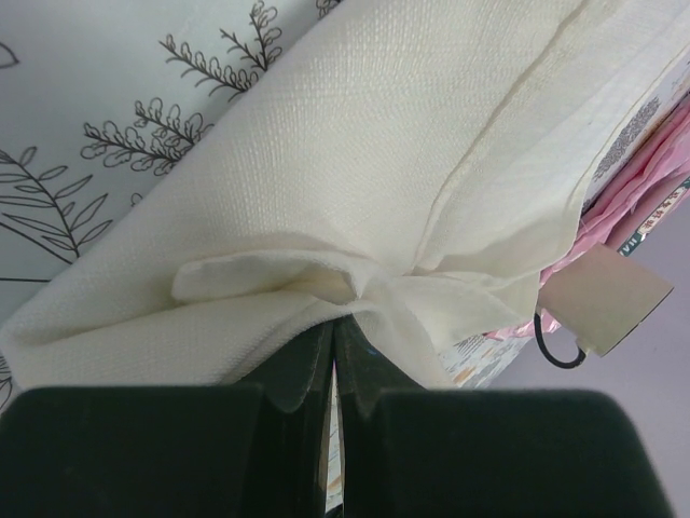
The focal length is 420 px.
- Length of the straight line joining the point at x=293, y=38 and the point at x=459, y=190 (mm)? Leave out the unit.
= 106
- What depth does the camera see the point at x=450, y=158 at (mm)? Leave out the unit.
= 146
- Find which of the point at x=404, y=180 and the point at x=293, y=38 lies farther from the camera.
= point at x=404, y=180
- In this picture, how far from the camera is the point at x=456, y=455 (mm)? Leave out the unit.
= 30
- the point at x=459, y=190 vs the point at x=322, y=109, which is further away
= point at x=459, y=190
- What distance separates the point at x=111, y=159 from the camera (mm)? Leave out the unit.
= 74
